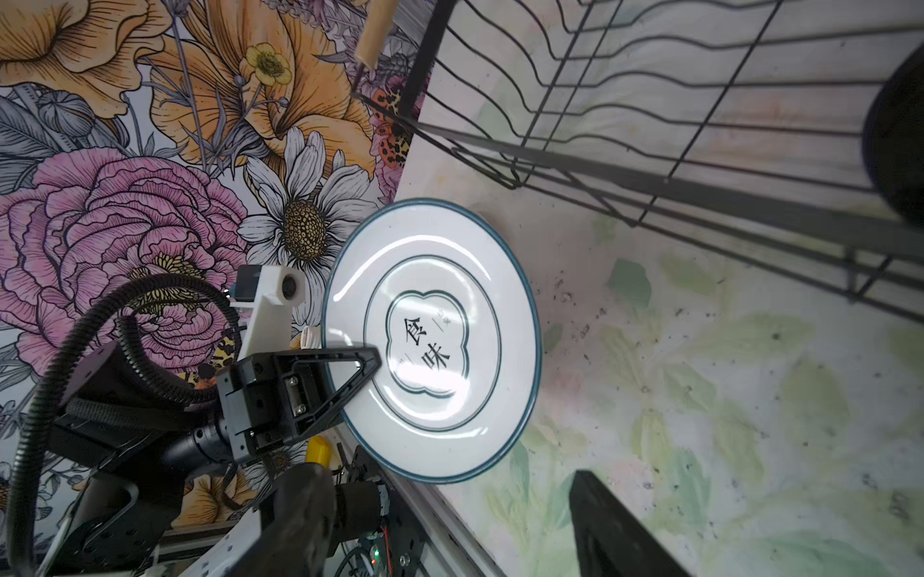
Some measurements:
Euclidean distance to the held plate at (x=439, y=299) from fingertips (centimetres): 14.6
